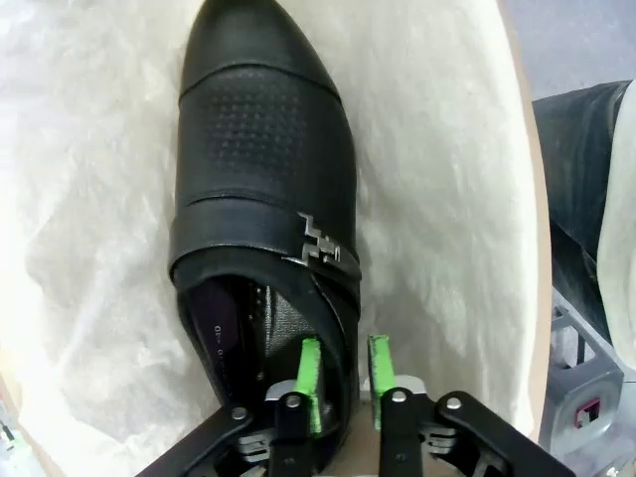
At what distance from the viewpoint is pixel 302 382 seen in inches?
4.44

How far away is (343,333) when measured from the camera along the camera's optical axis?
0.133 m

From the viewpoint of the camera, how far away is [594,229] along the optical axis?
298 millimetres

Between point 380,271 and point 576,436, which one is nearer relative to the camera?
point 380,271

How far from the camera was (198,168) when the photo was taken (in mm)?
132

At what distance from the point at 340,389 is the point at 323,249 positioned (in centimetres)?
5.3

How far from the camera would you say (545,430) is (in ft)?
2.552

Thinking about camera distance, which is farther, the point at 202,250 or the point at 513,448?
the point at 202,250

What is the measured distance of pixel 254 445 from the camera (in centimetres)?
9.2

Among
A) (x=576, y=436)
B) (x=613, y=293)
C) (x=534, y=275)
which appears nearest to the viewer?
(x=534, y=275)

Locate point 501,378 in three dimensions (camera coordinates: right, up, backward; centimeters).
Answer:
(7.5, -5.4, -12.8)

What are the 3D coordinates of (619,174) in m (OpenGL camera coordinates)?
(0.266, 0.063, -0.232)

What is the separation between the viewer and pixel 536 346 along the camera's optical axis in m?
0.225

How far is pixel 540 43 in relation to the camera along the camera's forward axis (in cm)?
100.4

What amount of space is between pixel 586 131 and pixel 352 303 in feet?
1.124

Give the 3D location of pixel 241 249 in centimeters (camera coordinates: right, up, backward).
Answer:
(-2.5, -0.1, -11.9)

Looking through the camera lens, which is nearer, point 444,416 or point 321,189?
point 444,416

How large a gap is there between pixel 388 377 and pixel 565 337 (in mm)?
1334

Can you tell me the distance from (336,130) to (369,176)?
44 mm

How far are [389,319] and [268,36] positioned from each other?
6.34 inches

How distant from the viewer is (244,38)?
13.7 cm

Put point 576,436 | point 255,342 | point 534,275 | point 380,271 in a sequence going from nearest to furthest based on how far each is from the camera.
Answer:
point 534,275, point 255,342, point 380,271, point 576,436

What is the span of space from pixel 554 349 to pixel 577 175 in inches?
42.16
